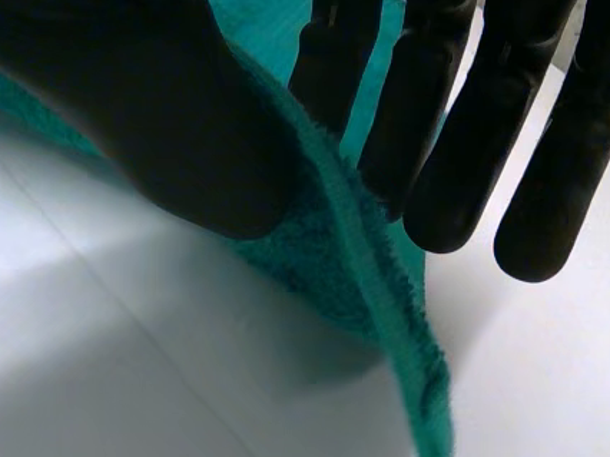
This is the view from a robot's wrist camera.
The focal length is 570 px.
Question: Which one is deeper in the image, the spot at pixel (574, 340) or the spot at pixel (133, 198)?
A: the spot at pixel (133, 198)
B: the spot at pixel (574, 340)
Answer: B: the spot at pixel (574, 340)

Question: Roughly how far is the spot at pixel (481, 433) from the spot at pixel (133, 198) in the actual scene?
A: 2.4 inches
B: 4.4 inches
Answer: B: 4.4 inches

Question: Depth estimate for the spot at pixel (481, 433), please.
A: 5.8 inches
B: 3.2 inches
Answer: A: 5.8 inches

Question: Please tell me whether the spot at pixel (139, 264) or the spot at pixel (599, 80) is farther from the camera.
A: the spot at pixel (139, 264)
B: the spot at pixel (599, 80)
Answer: A: the spot at pixel (139, 264)

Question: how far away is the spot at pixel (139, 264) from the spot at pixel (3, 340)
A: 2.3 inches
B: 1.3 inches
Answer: B: 1.3 inches

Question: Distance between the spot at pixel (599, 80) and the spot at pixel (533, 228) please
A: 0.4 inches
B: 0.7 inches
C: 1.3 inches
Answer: C: 1.3 inches

